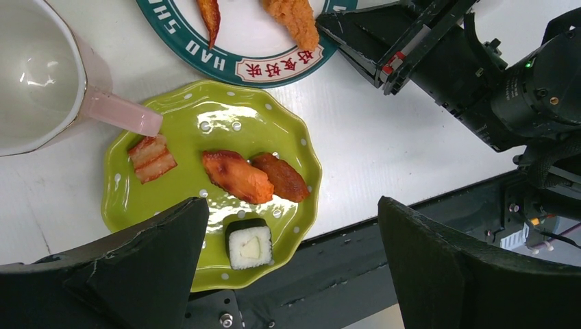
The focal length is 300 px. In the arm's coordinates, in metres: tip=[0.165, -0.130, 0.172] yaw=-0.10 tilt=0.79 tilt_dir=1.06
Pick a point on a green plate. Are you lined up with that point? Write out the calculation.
Green plate: at (213, 131)
Where the gripper would land if lowered vertically: (241, 167)
Offset right in the image ≈ -0.019 m
Offset up in the image ≈ 0.030 m
Image right, in the arm's axes = (cos(yaw), sin(yaw)) = (cos(-0.10), sin(-0.10)) = (0.995, -0.100)
Image up, in the arm's axes = (-sin(yaw), cos(yaw)) = (0.100, 0.995)
Move = offset right × image right + offset up × image up = -0.019 × (0.995, -0.100) + 0.030 × (0.100, 0.995) = (-0.016, 0.032) m
Goal = tip + move = (0.165, -0.130) + (-0.016, 0.032) = (0.149, -0.098) m
Distance to move = √((-0.016)² + 0.032²) = 0.036 m
Lined up (within 0.02 m)? 0.036 ≥ 0.02, so no
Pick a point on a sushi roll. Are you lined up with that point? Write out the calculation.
Sushi roll: at (249, 244)
Where the gripper would land if lowered vertically: (241, 167)
Offset right in the image ≈ 0.006 m
Offset up in the image ≈ -0.074 m
Image right, in the arm's axes = (cos(yaw), sin(yaw)) = (cos(-0.10), sin(-0.10)) = (0.995, -0.100)
Image up, in the arm's axes = (-sin(yaw), cos(yaw)) = (0.100, 0.995)
Move = offset right × image right + offset up × image up = 0.006 × (0.995, -0.100) + (-0.074) × (0.100, 0.995) = (-0.001, -0.074) m
Goal = tip + move = (0.165, -0.130) + (-0.001, -0.074) = (0.164, -0.204) m
Distance to move = √((-0.001)² + (-0.074)²) = 0.074 m
Lined up (within 0.02 m)? 0.074 ≥ 0.02, so no
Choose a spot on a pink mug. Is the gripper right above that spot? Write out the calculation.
Pink mug: at (35, 68)
Where the gripper would land if lowered vertically: (241, 167)
Offset right in the image ≈ -0.146 m
Offset up in the image ≈ 0.078 m
Image right, in the arm's axes = (cos(yaw), sin(yaw)) = (cos(-0.10), sin(-0.10)) = (0.995, -0.100)
Image up, in the arm's axes = (-sin(yaw), cos(yaw)) = (0.100, 0.995)
Move = offset right × image right + offset up × image up = -0.146 × (0.995, -0.100) + 0.078 × (0.100, 0.995) = (-0.137, 0.092) m
Goal = tip + move = (0.165, -0.130) + (-0.137, 0.092) = (0.028, -0.038) m
Distance to move = √((-0.137)² + 0.092²) = 0.165 m
Lined up (within 0.02 m)? 0.165 ≥ 0.02, so no
